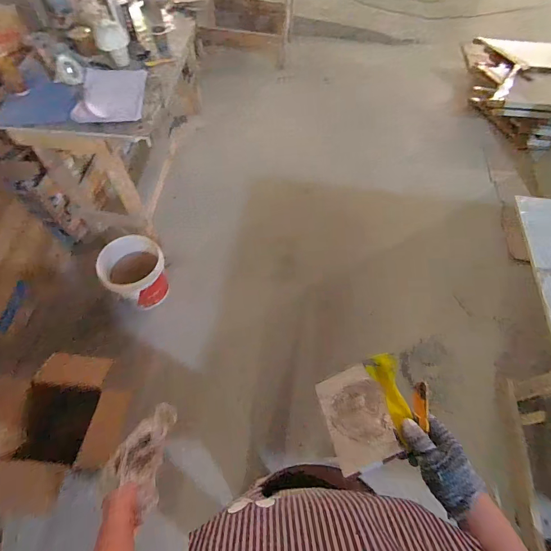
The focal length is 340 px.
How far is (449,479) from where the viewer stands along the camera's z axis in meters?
0.391

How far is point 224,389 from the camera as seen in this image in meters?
1.382

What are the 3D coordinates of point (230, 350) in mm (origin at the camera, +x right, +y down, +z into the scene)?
(-200, 337, 1520)

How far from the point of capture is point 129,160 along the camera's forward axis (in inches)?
75.91

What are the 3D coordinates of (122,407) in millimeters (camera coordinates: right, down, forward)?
(-575, 495, 1272)

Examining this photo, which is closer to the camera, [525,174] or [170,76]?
[170,76]

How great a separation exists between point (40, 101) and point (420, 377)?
1.922 metres

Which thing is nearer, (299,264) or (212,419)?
(212,419)

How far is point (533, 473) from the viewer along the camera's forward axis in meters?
1.255

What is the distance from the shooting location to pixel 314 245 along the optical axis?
94.09 inches

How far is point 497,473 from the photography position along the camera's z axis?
1.317 metres

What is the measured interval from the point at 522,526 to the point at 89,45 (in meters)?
2.411

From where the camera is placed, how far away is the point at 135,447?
0.741m

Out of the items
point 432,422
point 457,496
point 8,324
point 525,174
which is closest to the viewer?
point 457,496

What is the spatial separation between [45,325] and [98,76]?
3.436 feet

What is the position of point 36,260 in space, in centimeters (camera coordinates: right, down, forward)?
(-104.6, -6.5, 148.3)

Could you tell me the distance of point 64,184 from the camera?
1486mm

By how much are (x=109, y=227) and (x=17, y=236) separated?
383 mm

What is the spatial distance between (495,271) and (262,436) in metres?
1.383

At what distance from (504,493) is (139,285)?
166.5 cm

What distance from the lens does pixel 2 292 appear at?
54.58 inches

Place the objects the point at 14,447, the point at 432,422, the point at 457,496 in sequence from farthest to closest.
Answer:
the point at 14,447, the point at 432,422, the point at 457,496

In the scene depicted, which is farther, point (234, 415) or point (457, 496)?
point (234, 415)
